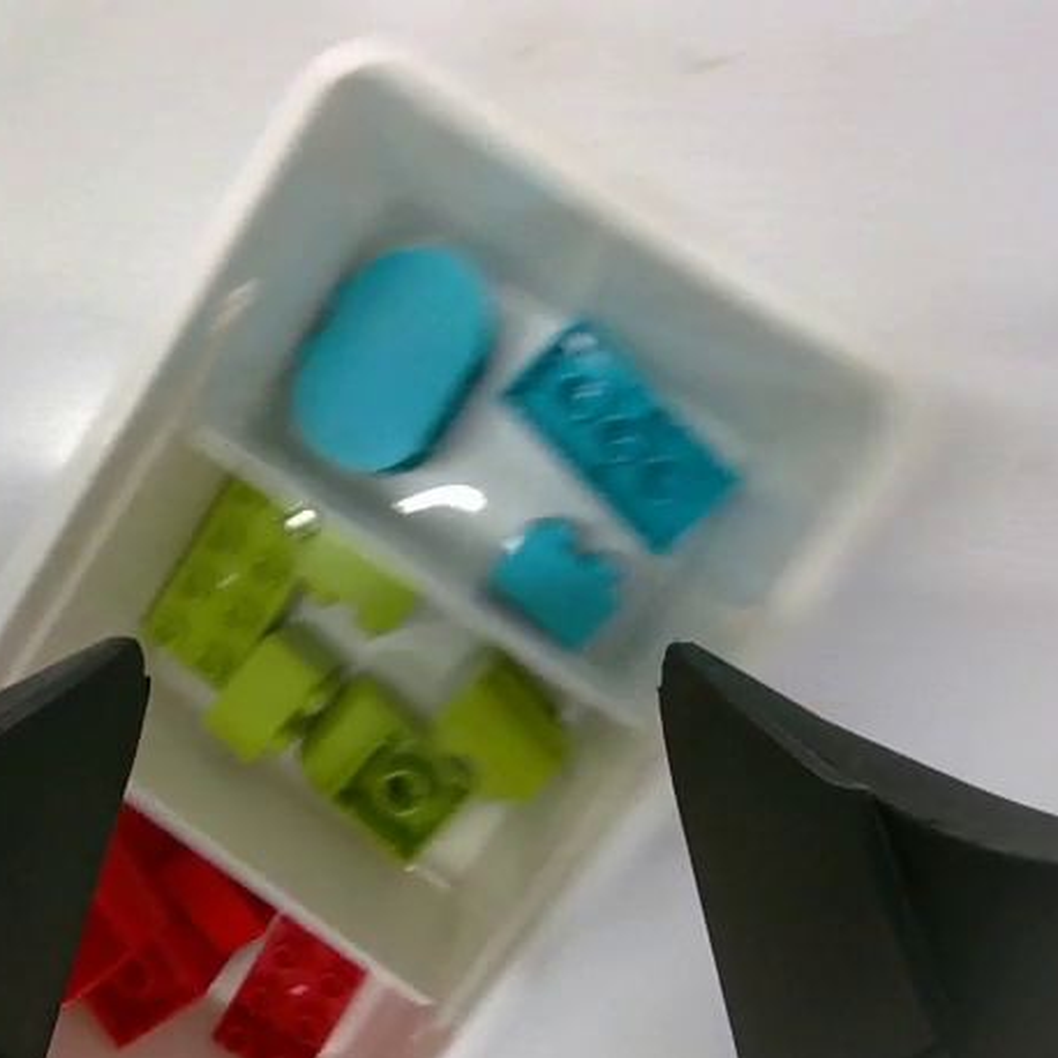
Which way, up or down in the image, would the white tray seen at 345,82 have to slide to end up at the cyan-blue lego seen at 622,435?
down

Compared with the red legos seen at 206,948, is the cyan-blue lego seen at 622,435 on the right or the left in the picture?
right

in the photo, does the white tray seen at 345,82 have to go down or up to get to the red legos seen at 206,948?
down

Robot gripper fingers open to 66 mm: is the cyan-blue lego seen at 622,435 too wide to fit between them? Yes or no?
No.

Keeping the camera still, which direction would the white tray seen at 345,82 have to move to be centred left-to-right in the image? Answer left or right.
right

